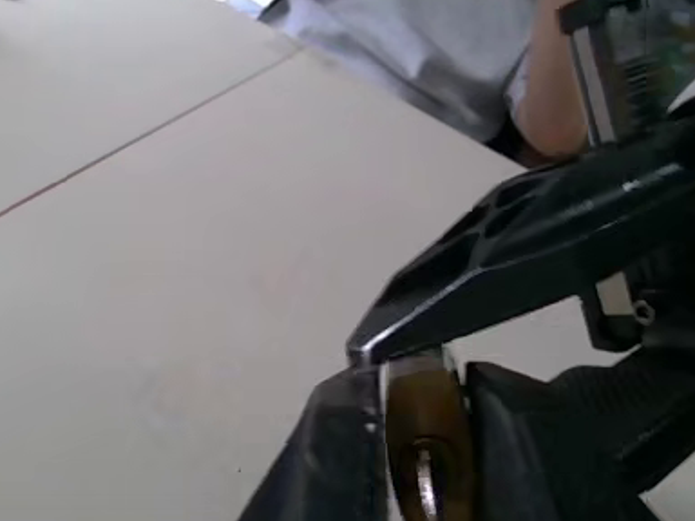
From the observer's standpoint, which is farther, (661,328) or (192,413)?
(192,413)

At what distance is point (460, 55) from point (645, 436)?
0.88 m

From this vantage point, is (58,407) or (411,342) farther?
(58,407)

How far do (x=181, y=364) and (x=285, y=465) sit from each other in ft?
0.64

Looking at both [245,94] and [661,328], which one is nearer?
[661,328]

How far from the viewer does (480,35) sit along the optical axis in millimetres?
943

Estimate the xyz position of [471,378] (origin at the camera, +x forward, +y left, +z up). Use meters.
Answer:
(0.092, -0.016, -0.015)

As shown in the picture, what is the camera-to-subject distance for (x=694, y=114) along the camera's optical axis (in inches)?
5.15

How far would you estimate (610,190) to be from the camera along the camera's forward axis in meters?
0.11

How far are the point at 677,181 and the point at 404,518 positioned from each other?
6.7 cm

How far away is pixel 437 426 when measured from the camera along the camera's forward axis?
88 mm

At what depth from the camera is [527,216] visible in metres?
0.10

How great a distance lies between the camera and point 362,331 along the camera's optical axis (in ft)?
0.33

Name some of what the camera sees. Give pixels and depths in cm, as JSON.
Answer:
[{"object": "brass padlock", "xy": [428, 445], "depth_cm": 8.7}, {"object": "person", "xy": [446, 4], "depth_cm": 94.5}]

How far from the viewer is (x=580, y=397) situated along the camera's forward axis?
12.4 centimetres

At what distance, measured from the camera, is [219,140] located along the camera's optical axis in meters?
0.43

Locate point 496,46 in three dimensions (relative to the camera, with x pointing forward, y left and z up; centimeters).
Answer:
(94.1, -19.2, 27.3)
